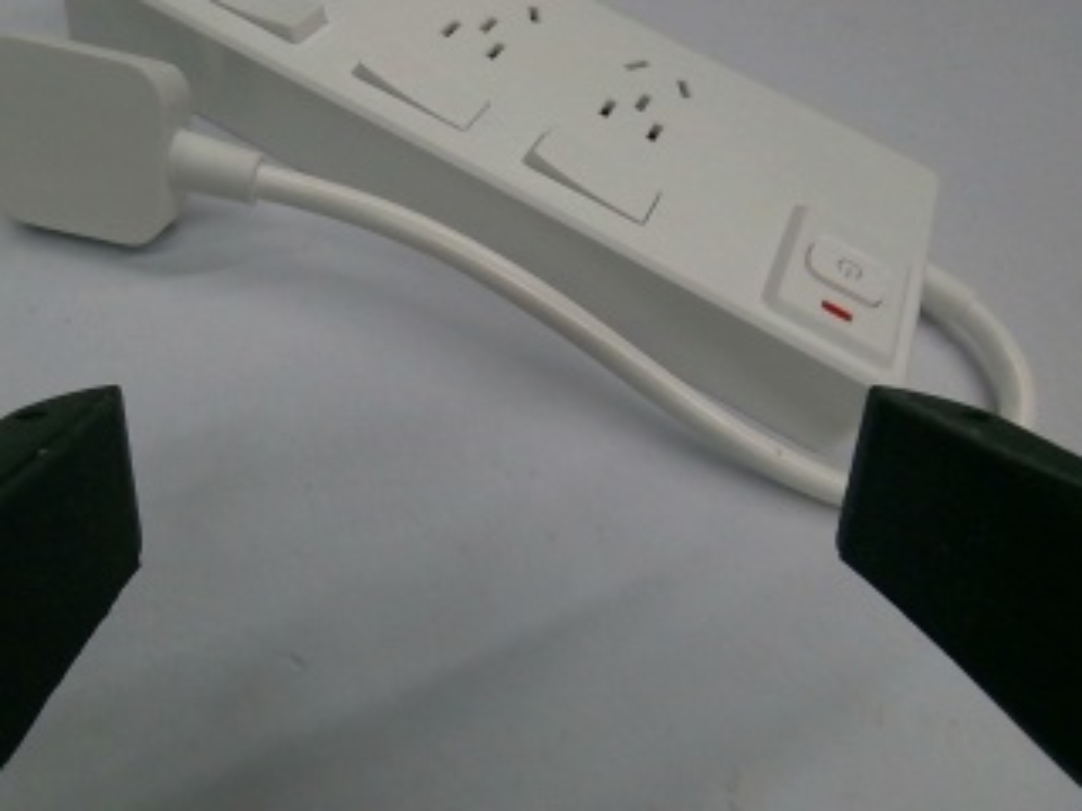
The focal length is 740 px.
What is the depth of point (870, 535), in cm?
8.8
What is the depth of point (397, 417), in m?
0.147
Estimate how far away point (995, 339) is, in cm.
18.3
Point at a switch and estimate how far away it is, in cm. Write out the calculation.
Position in the image: (850, 272)
Edges: (809, 249), (883, 290)
Size in the image = sqrt((883 - 809)^2 + (290 - 249)^2) = 85 px
True size: about 1.8 cm
Distance from the camera = focal length * true size / size in the image = 740 * 1.8 / 85 = 15.7 cm
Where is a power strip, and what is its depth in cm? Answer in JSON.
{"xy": [704, 211], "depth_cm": 16.2}
